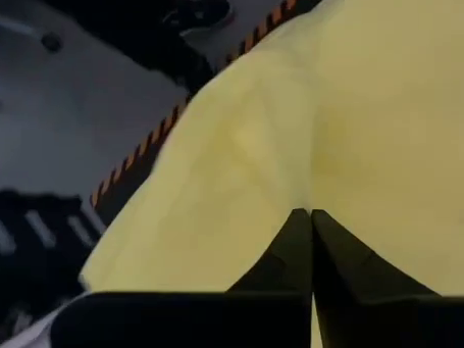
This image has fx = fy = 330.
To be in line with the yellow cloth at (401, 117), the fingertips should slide 2.0 inches to the right.
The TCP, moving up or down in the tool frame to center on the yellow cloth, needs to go 0.9 inches up.
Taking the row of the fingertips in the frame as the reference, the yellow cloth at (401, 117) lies above it.
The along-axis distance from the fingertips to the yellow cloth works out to 2.4 inches.
